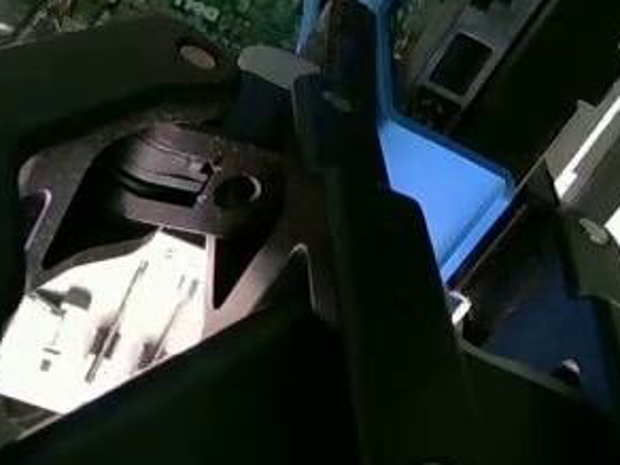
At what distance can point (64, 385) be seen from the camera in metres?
0.68

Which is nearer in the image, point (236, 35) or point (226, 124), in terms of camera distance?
point (226, 124)

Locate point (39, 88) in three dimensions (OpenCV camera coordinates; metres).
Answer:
(-0.029, -0.016, 0.090)

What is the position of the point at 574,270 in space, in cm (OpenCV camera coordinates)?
(3.7, 0.5, 11.6)

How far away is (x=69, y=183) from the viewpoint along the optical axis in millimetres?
95

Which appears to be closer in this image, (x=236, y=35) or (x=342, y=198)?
(x=342, y=198)

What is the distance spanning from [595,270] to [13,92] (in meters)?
0.08

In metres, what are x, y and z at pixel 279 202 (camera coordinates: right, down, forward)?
(-0.004, -0.004, 0.115)

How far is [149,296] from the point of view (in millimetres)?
600

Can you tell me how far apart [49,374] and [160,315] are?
125 millimetres

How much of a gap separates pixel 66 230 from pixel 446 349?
4.8 cm

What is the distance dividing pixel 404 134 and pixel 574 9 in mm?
33

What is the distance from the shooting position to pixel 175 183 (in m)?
0.11

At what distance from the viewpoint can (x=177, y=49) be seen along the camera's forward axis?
0.353 feet

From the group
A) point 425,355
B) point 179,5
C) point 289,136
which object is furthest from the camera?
point 179,5

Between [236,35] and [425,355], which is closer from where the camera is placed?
[425,355]

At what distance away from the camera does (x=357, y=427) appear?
70 millimetres

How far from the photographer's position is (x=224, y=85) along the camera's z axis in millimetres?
108

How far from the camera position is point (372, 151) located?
107mm

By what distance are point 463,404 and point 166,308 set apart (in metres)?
0.55

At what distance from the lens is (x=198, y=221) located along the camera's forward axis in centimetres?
11.2

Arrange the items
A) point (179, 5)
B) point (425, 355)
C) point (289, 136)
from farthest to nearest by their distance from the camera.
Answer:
point (179, 5) → point (289, 136) → point (425, 355)

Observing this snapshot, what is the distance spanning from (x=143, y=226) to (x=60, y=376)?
1.981 feet
